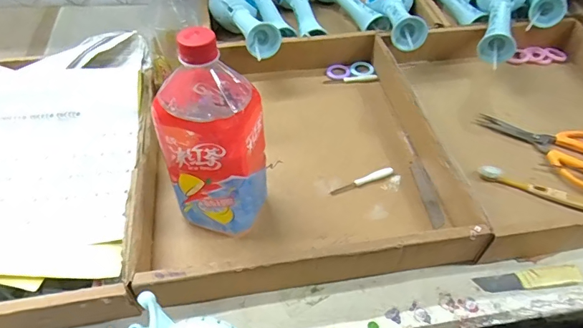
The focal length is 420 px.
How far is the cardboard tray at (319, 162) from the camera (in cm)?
53.2
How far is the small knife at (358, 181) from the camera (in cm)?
51.3
